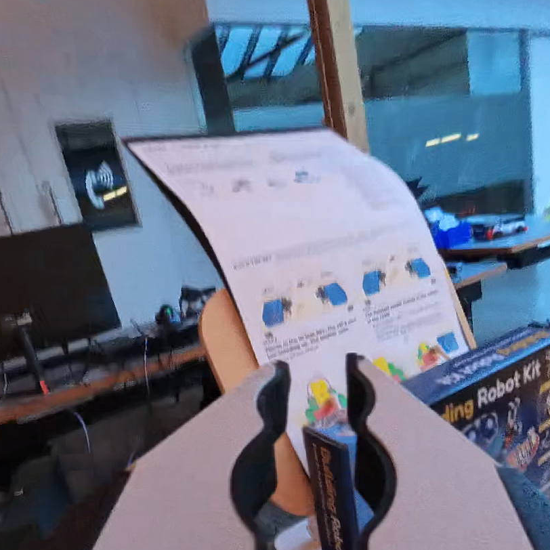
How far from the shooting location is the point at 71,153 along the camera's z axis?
4611 millimetres

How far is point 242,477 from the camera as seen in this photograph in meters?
0.09

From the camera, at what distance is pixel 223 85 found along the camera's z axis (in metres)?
4.75

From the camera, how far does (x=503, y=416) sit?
51.4 cm

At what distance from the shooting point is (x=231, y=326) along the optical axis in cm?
52.7

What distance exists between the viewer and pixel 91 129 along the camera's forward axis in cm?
468.6

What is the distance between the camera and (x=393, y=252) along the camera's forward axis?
2.115 ft

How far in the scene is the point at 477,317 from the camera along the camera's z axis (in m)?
4.15

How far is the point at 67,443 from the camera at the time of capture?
129.49 inches
